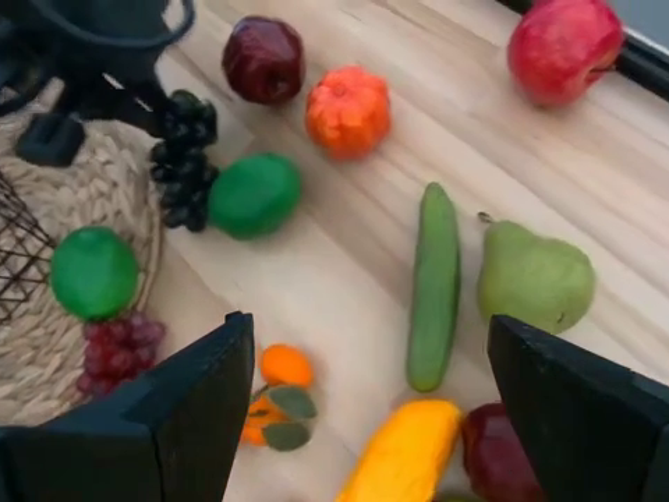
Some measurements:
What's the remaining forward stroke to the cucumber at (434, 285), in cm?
The cucumber at (434, 285): 22.0 centimeters.

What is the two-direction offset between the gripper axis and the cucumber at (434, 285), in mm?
It's 65 millimeters right and 87 millimeters down.

